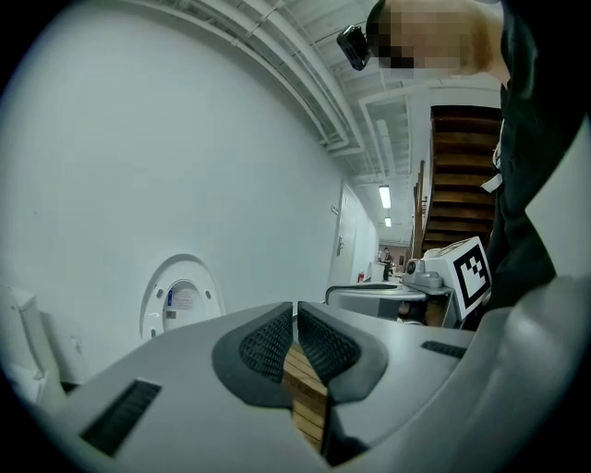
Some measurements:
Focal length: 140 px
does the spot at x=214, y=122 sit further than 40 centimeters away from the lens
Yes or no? yes
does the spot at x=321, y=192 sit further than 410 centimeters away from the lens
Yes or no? no
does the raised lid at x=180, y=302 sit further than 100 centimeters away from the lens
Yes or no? no
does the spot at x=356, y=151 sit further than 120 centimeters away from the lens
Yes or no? yes
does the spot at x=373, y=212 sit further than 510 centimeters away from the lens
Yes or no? no
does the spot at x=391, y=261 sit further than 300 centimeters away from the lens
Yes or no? yes
